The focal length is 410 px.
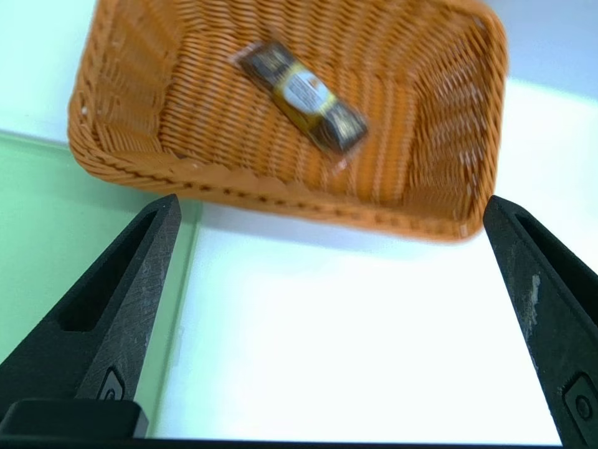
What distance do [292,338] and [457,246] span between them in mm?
176

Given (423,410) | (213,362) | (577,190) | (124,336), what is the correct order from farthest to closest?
(577,190) > (423,410) > (213,362) > (124,336)

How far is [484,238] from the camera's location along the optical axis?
385 mm

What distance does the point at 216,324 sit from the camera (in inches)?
13.09

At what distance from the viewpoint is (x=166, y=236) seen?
108mm

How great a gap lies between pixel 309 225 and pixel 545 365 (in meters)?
0.278

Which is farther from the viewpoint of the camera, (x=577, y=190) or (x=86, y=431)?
(x=577, y=190)

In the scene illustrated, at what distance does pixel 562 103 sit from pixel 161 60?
15.82 inches

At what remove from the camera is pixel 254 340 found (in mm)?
336

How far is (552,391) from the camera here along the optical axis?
0.084 m

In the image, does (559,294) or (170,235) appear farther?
(170,235)

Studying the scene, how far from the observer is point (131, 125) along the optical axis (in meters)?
0.308

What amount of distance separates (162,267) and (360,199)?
0.271 metres

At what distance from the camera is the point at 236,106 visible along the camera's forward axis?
1.164 ft

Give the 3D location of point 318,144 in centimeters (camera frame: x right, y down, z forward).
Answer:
(1.7, -7.0, 35.3)

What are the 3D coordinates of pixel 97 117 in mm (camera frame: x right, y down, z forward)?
(-135, -72, 269)

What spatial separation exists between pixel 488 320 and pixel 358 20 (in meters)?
0.290

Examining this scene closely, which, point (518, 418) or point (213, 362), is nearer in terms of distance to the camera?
point (213, 362)

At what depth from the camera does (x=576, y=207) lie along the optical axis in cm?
40.7

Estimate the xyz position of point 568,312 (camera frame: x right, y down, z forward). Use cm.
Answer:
(5.2, 1.7, 7.8)

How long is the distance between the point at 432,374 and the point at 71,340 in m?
0.346

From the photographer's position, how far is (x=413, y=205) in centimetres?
34.5

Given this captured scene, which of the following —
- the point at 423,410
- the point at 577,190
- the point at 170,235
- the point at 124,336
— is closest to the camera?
the point at 124,336
